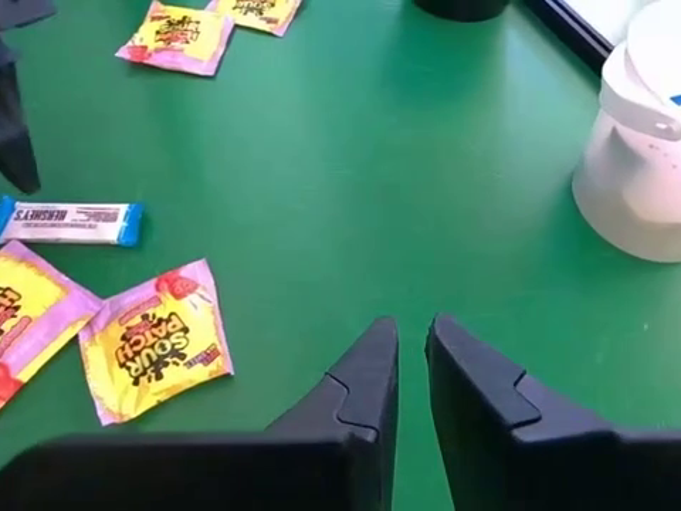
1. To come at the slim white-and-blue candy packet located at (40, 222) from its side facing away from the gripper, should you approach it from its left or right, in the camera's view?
left
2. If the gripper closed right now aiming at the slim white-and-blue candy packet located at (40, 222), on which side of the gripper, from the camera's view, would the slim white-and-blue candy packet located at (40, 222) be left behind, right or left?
left
